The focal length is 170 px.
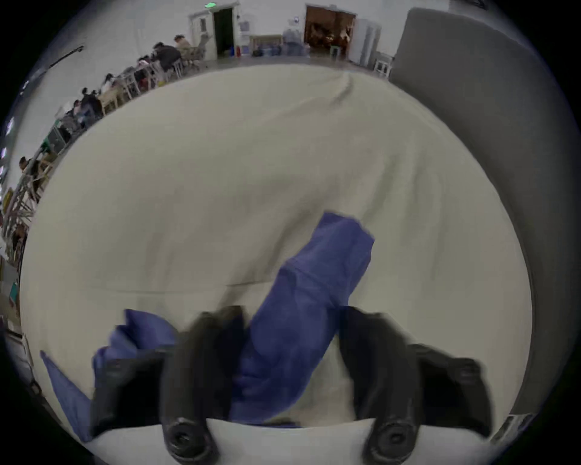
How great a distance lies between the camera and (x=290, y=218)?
15.2cm

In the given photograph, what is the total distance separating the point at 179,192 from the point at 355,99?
41.6cm

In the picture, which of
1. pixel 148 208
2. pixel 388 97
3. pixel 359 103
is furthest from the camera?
pixel 388 97

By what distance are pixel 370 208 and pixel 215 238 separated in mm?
150

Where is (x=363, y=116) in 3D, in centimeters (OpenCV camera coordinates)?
(14.1, -22.4, 26.4)

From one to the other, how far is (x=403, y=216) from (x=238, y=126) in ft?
0.847

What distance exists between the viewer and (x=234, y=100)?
27.9 centimetres

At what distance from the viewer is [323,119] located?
0.793 feet

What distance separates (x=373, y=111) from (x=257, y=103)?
9.68 inches

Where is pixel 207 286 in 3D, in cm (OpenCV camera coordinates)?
(-6.5, 4.2, 12.1)

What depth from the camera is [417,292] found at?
0.124 meters

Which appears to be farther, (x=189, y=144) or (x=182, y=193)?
(x=189, y=144)

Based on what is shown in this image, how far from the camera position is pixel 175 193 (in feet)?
0.529

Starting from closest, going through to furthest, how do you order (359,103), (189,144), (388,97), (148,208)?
(148,208) → (189,144) → (359,103) → (388,97)

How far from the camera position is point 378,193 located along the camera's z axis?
0.171 metres

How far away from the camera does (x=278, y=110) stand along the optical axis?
0.825 feet

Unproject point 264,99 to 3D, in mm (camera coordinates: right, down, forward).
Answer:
(-53, -268, 278)

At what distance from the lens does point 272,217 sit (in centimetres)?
15.1

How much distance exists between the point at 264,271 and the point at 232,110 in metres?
0.299

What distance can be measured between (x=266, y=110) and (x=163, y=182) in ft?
0.678

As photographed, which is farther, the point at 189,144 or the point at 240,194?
the point at 189,144

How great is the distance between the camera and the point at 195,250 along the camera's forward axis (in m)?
0.134

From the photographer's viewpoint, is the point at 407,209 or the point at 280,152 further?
the point at 280,152
